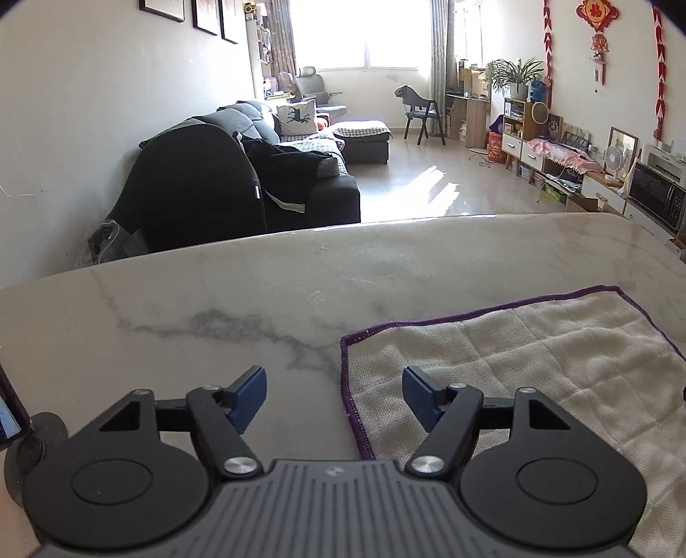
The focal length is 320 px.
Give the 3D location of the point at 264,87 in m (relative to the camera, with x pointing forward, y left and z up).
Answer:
(3.135, 0.827, 2.482)

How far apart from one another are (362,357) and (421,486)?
147 millimetres

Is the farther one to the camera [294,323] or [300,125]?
[300,125]

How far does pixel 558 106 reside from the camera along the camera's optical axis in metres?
2.023

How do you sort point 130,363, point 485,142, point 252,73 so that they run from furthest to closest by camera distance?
1. point 485,142
2. point 252,73
3. point 130,363

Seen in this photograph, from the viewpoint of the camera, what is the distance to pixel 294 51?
11.271 feet

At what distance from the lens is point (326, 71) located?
371.9cm

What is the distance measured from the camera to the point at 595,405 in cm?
14.3

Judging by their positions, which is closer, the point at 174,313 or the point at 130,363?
the point at 130,363

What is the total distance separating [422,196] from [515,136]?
4.596 feet

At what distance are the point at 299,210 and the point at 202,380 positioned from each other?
853mm

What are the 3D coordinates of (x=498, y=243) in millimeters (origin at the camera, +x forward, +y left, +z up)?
(297, -171, 56)

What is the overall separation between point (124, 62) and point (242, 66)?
228.1 centimetres

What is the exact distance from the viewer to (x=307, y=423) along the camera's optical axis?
0.541 ft

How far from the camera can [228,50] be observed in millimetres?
2007

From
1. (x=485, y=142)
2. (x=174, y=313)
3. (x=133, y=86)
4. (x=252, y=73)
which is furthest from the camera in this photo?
(x=485, y=142)

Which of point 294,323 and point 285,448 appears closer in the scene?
point 285,448

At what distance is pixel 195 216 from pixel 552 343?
3.007ft

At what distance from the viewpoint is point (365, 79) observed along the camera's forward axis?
149.73 inches

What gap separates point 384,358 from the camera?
0.650 ft

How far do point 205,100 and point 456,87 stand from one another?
12.612ft

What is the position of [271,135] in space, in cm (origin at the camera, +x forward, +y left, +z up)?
(230.1, 50.9, 129.5)

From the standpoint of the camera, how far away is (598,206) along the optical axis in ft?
5.073
